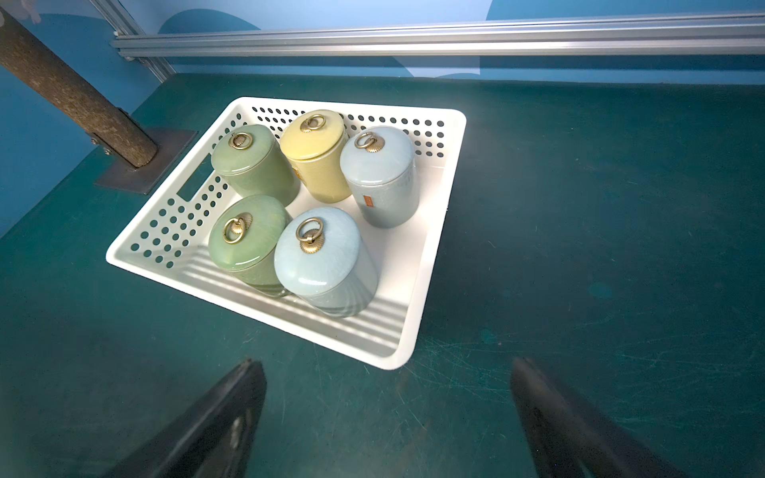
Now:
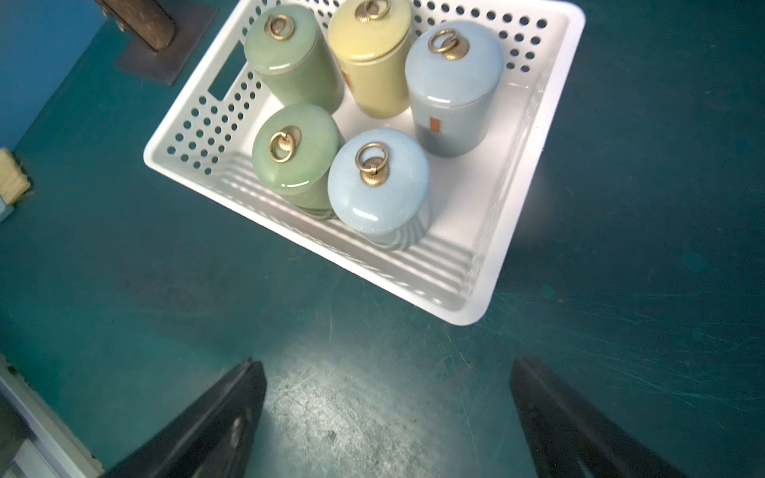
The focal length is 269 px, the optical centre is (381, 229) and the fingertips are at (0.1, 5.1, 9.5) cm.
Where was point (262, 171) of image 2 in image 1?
[216, 253]
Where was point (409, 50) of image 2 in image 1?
[343, 148]
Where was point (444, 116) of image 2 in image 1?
[373, 193]
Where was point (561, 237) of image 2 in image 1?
[490, 284]
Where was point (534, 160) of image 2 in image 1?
[442, 219]
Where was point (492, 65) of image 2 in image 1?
[405, 152]
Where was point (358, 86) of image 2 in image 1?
[308, 179]
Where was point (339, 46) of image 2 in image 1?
[289, 150]
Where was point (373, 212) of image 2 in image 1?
[313, 276]
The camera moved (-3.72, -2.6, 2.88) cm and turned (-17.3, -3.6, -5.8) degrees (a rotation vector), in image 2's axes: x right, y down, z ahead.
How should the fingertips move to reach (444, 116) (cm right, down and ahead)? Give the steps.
In image 1: (373, 193)
Lens distortion: small
Corrected for the turn = (373, 193) rotated by (17.3, 3.6, 5.8) degrees = (398, 104)
Disparity in x = 398 − 444 = -46 px
Pixels from centre = 398 − 381 = 17 px
Depth = (focal length × move right − pixels from centre × move ahead) / disparity = (269 × (-3.72) − 17 × 2.88) / (-46) = (-1000.68 − 48.96) / (-46) = -1049.64 / (-46) = 22.8 cm
Right of the camera ≈ 5.4 cm
Down from the camera ≈ -8.9 cm
Offset = (right, down, depth) − fingertips = (5.4, -8.9, 22.8) − (0.1, 5.1, 9.5) = (5.3, -14.0, 13.3) cm
Between the fingers? no
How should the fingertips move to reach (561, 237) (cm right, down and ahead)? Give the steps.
In image 1: (490, 284)
Lens distortion: small
Corrected for the turn = (490, 284) rotated by (17.3, 3.6, 5.8) degrees = (506, 214)
Disparity in x = 506 − 561 = -55 px
Pixels from centre = 506 − 381 = 125 px
Depth = (focal length × move right − pixels from centre × move ahead) / disparity = (269 × (-3.72) − 125 × 2.88) / (-55) = (-1000.68 − 360) / (-55) = -1360.68 / (-55) = 24.7 cm
Right of the camera = (x − centre x) × depth / focal length = (561 − 381) × 24.7 / 269 = 16.5 cm
Down from the camera = (y − centre y) × depth / focal length = (237 − 229) × 24.7 / 269 = 0.7 cm
Offset = (right, down, depth) − fingertips = (16.5, 0.7, 24.7) − (0.1, 5.1, 9.5) = (16.4, -4.4, 15.2) cm
Between the fingers? no
